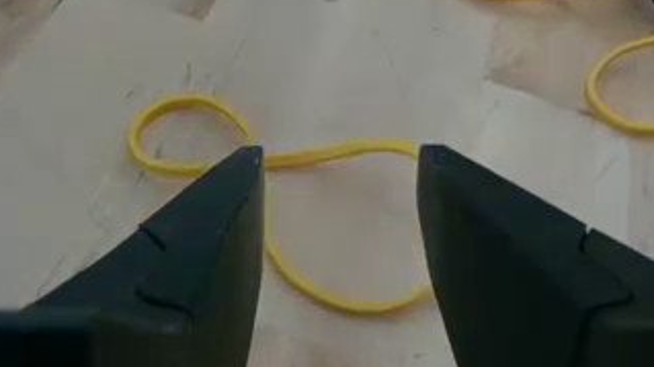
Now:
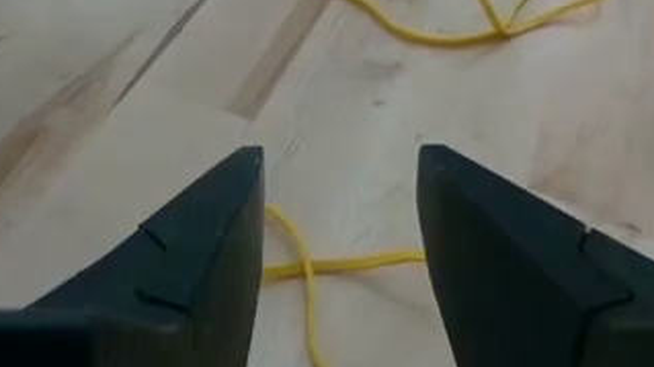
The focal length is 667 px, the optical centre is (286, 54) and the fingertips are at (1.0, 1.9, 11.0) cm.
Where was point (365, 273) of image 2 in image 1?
[321, 165]
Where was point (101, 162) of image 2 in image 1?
[42, 66]
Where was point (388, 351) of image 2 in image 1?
[345, 240]
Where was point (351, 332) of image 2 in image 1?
[307, 225]
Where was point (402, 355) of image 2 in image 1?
[360, 243]
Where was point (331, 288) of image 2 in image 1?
[285, 182]
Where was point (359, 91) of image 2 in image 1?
out of view
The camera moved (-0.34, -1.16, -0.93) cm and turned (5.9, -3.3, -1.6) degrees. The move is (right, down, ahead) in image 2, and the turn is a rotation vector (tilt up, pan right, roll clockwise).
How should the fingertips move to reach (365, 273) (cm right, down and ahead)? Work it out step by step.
In image 1: (321, 165)
Lens distortion: small
With the camera's turn undone = (321, 165) rotated by (-5.9, 3.3, 1.6) degrees = (357, 239)
Parallax in y = 239 - 273 = -34 px
Pixels from centre = 239 - 54 = 185 px
Depth = (focal length * move down - pixels from centre * move ahead) / parallax = (667 * (-1.16) - 185 * (-0.93)) / (-34) = (-773.72 - (-172.05)) / (-34) = -601.67 / (-34) = 17.7 cm
Right of the camera = (x - centre x) * depth / focal length = (365 - 286) * 17.7 / 667 = 2.1 cm
Down from the camera = (y - centre y) * depth / focal length = (273 - 54) * 17.7 / 667 = 5.8 cm
Offset = (right, down, depth) - fingertips = (2.1, 5.8, 17.7) - (1.0, 1.9, 11.0) = (1.1, 3.9, 6.7) cm
Would the fingertips close on that exact spot? no
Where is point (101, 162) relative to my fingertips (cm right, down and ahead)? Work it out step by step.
In image 1: (42, 66)
Lens distortion: small
With the camera's turn undone = (42, 66) rotated by (-5.9, 3.3, 1.6) degrees = (82, 128)
Parallax in y = 128 - 162 = -34 px
Pixels from centre = 128 - 54 = 74 px
Depth = (focal length * move down - pixels from centre * move ahead) / parallax = (667 * (-1.16) - 74 * (-0.93)) / (-34) = (-773.72 - (-68.82)) / (-34) = -704.9 / (-34) = 20.7 cm
Right of the camera = (x - centre x) * depth / focal length = (101 - 286) * 20.7 / 667 = -5.7 cm
Down from the camera = (y - centre y) * depth / focal length = (162 - 54) * 20.7 / 667 = 3.4 cm
Offset = (right, down, depth) - fingertips = (-5.7, 3.4, 20.7) - (1.0, 1.9, 11.0) = (-6.7, 1.5, 9.7) cm
Would the fingertips close on that exact spot? no
